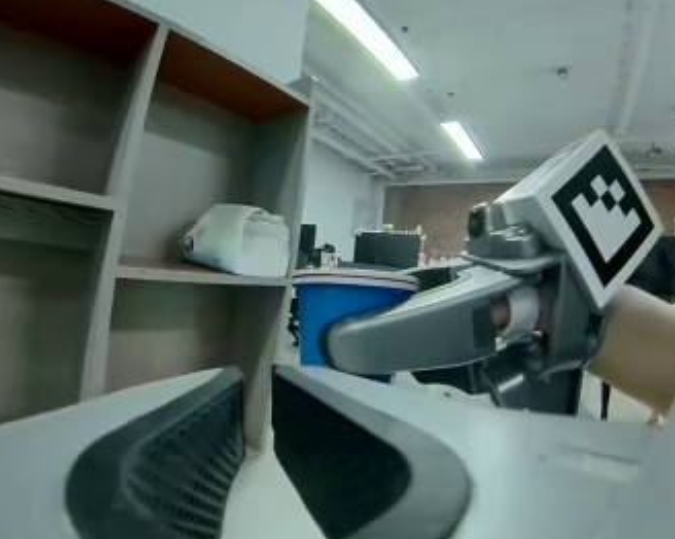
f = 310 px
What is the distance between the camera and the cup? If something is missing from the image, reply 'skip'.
16.4 cm.
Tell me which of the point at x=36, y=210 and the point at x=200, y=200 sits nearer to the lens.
The point at x=36, y=210.
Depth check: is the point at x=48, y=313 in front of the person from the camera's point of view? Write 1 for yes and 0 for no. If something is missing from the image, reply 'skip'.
skip
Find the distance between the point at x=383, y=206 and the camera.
560.8 cm.
